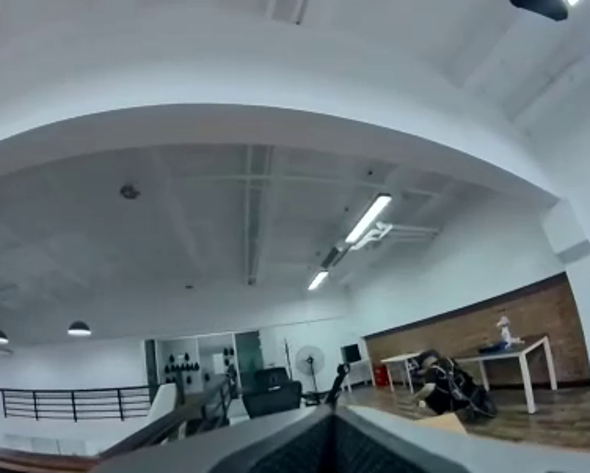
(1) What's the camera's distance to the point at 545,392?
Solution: 146.4 cm
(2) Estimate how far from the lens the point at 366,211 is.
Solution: 312.1 cm
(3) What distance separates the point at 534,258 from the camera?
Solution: 206.5 cm
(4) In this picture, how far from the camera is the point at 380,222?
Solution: 337.1 cm
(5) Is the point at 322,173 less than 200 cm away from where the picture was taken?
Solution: no
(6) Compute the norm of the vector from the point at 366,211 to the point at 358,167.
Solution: 60.7 cm
